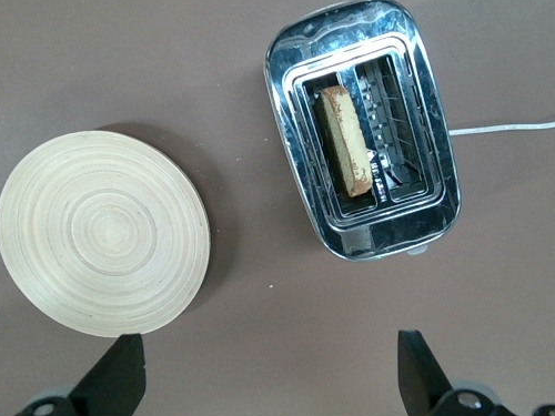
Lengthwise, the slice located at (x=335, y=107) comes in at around 10.3 centimeters.
